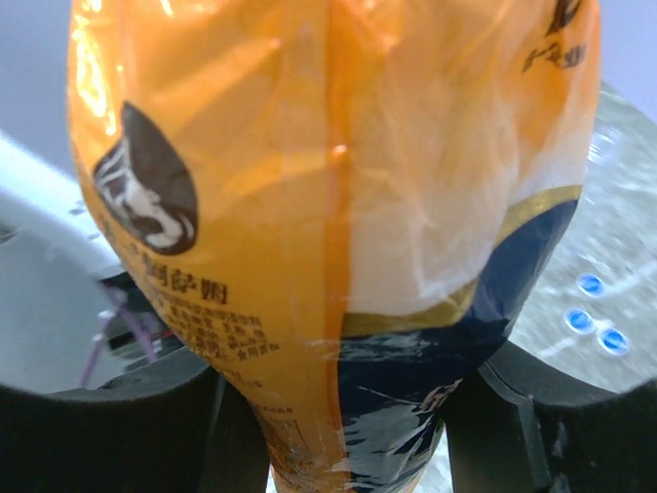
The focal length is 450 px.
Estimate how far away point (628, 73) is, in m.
0.719
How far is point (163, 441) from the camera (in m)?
0.062
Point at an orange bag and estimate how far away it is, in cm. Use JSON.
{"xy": [327, 205], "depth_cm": 5.4}
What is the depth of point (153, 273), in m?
0.061
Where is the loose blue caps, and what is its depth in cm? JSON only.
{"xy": [580, 320], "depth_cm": 52.7}
